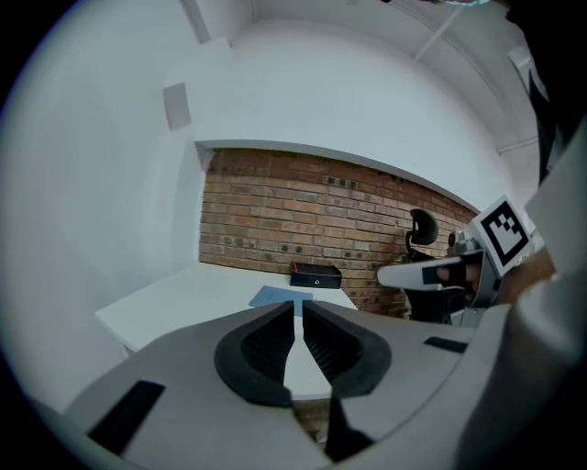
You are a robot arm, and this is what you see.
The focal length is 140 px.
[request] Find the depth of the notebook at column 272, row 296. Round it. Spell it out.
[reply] twenty inches
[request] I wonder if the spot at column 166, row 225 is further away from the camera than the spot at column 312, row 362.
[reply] yes
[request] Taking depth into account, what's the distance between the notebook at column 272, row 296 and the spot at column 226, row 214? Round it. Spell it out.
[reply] twenty inches
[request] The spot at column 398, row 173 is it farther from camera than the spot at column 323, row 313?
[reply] yes
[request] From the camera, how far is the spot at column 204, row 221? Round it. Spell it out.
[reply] twenty-eight inches
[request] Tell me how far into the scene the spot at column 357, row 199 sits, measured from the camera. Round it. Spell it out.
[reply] thirty inches
